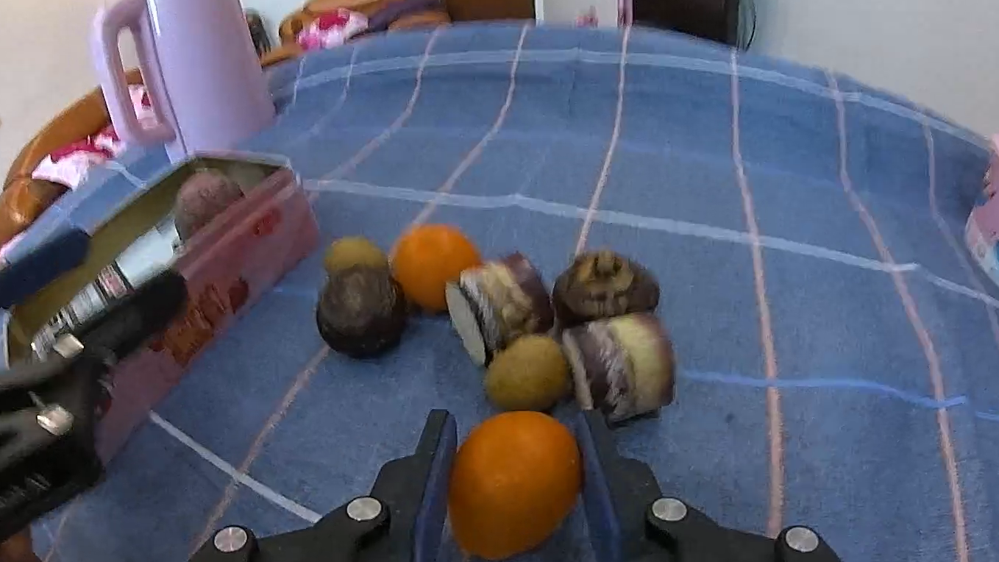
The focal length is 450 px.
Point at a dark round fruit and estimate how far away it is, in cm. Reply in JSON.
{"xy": [360, 307], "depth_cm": 16.6}
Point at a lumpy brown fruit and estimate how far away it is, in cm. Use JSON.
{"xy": [606, 278], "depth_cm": 16.6}
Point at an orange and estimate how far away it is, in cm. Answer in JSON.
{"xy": [514, 484], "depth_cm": 9.7}
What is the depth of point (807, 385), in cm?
14.3
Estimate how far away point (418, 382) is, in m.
0.16
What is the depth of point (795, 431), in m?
0.13
